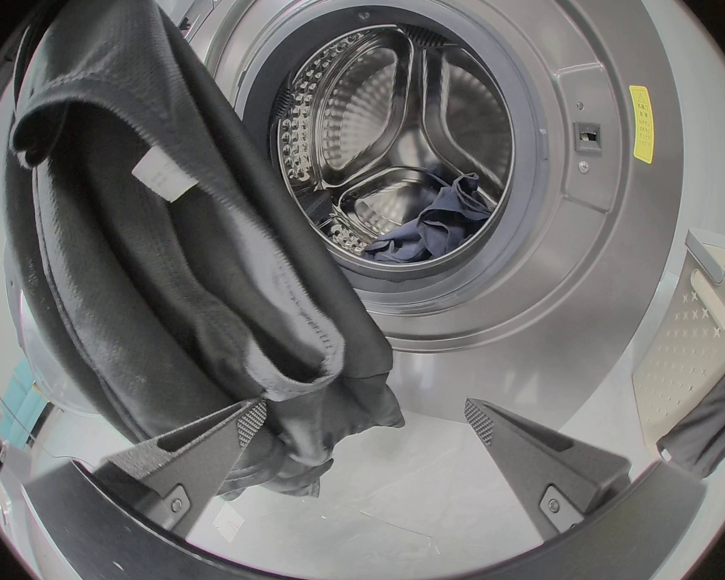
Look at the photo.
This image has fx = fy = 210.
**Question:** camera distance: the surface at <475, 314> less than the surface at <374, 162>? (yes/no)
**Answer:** Yes.

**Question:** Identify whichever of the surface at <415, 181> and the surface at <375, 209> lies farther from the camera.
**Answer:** The surface at <375, 209>.

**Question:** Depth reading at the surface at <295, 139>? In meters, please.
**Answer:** Approximately 0.409 metres.

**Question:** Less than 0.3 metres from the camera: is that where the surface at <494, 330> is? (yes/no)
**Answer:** Yes.

